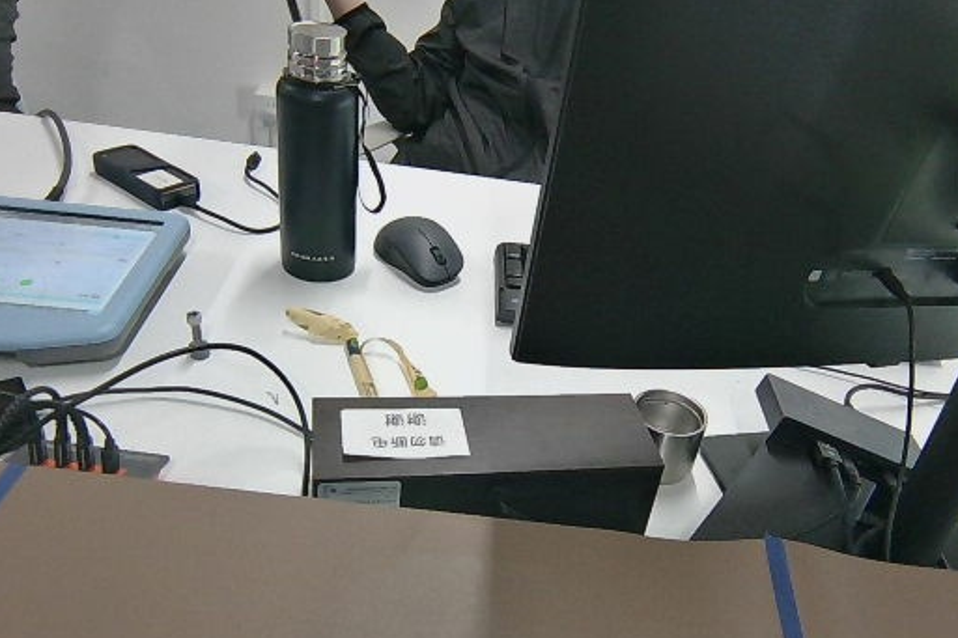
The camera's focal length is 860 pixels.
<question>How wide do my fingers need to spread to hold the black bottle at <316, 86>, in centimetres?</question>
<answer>6.7 cm.</answer>
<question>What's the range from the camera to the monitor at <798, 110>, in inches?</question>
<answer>17.5 in.</answer>
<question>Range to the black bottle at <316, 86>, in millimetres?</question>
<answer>725 mm.</answer>
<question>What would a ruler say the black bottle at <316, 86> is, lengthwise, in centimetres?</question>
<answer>22.9 cm.</answer>
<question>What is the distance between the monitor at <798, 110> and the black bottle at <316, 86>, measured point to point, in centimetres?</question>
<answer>43.8 cm.</answer>
